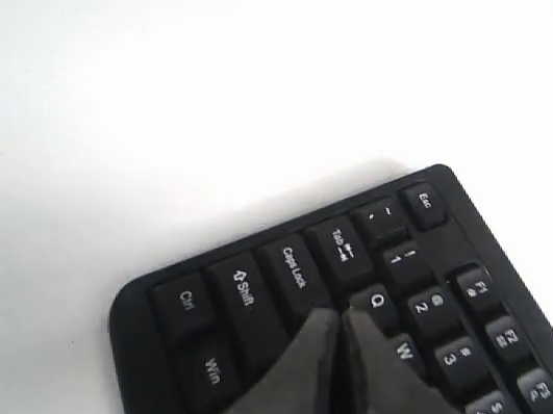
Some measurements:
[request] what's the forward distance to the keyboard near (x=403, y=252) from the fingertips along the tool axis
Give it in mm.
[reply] Looks like 71 millimeters.
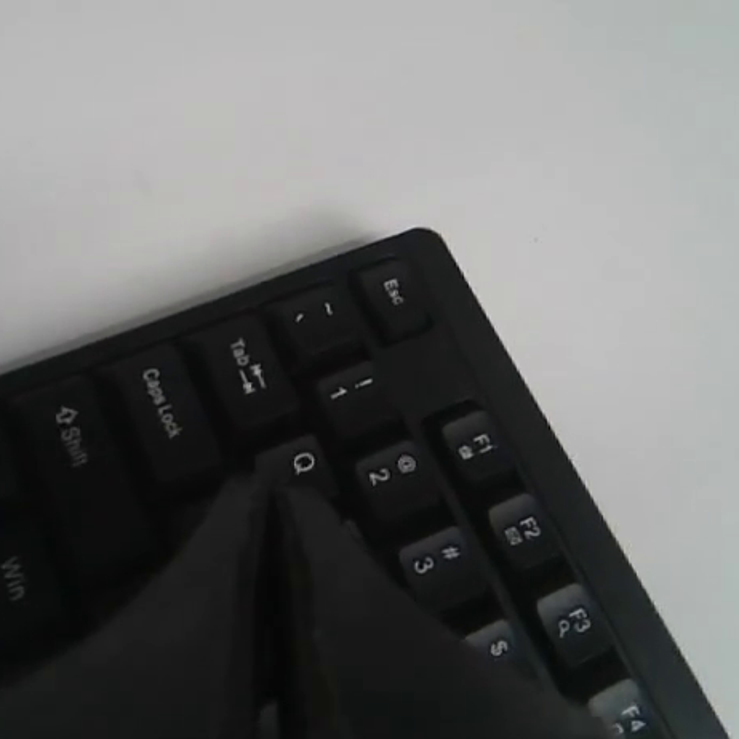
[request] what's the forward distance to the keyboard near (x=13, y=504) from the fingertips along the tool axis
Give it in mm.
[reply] Looks like 31 millimeters.
